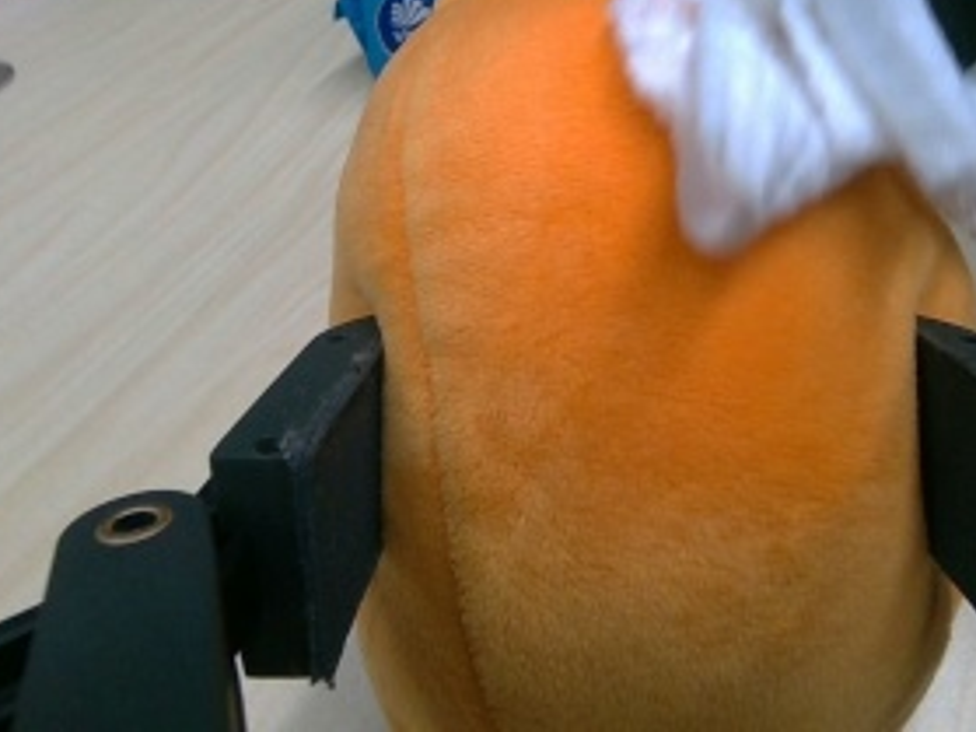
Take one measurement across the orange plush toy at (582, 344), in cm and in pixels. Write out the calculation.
Actual size ≈ 5.7 cm
Endpoints: (386, 344), (911, 344)
Size in the image = 911 − 386 = 525 px
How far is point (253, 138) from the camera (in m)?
0.312
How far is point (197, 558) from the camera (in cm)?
5.9
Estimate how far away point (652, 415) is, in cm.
7.2
